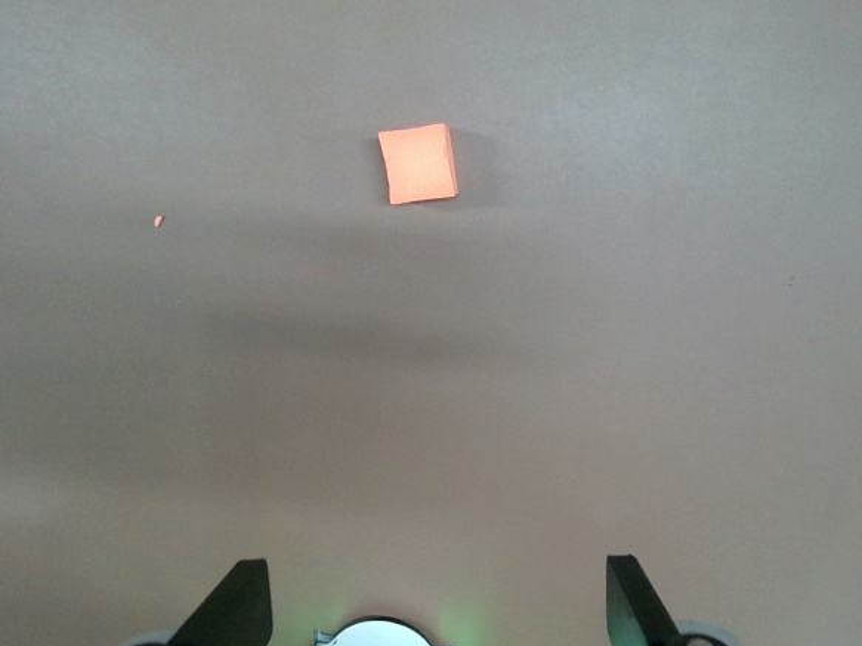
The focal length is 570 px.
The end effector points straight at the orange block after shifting 3.8 cm to the left and 20.2 cm up.
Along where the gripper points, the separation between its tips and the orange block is 38.4 cm.
